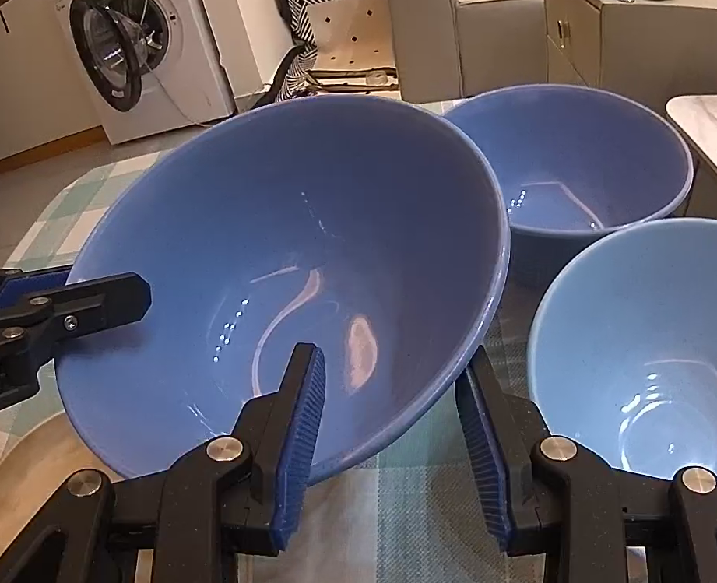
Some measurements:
Prompt: I'd like to know which is nearer the camera: pixel <163, 560> or pixel <533, 374>.
Response: pixel <163, 560>

Prompt: Compute the norm of the vector from pixel <487, 534> to pixel <248, 137>. (in inches) Just the number.
Response: 8.5

Prompt: How far off is pixel <487, 534> from whoever took this picture? (in inches) Just the number.
Response: 7.9

Prompt: depth of pixel <528, 46>
(in inches) Just the number.
Response: 45.3

Prompt: distance camera pixel <148, 264>
(in inches) Just the number.
Response: 7.7

Prompt: How far is pixel <271, 30> from me, looking through this camera? (in inches) Just the number.
Response: 65.3

Prompt: What's the z-distance of pixel <248, 137> from the camera? (in inches) Just the number.
Response: 8.0

Prompt: what is distance between pixel <148, 264> and pixel <528, 46>
(in inches) Just the number.
Response: 51.2

